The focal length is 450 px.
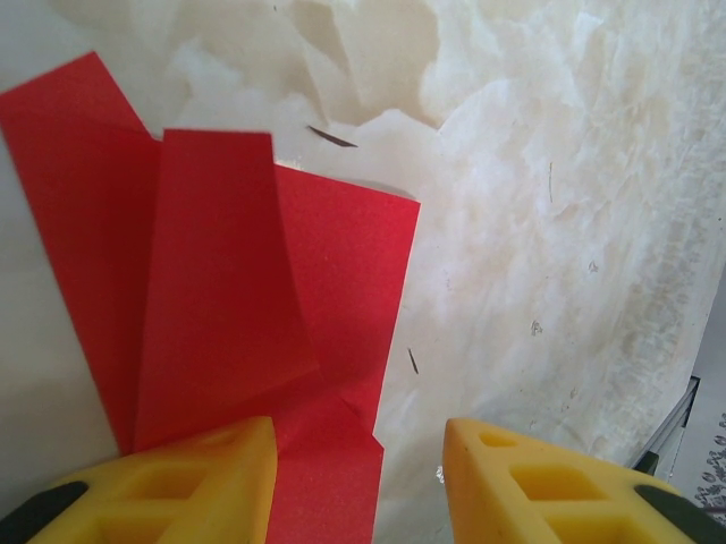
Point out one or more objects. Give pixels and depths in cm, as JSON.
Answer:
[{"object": "red paper", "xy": [226, 282], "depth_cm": 7.6}]

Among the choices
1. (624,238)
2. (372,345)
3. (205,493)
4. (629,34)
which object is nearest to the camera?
(205,493)

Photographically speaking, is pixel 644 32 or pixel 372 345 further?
pixel 644 32

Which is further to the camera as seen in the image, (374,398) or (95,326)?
(374,398)

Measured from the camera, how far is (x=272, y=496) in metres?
0.10

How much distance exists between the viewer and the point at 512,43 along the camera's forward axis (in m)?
0.12

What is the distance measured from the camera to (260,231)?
0.252 feet

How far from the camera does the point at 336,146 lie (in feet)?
0.29

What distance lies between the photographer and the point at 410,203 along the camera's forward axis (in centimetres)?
10.5

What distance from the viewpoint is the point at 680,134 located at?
0.25m

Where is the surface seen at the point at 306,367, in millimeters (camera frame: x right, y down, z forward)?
(-10, 19, 92)

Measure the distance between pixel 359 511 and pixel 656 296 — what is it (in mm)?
287

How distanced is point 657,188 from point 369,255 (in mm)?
225

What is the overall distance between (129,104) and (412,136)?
0.198ft

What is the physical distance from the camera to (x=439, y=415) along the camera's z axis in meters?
0.14

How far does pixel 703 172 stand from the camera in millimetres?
315

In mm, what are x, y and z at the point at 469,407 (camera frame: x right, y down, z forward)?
(39, 46, 155)

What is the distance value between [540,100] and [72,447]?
0.14 m
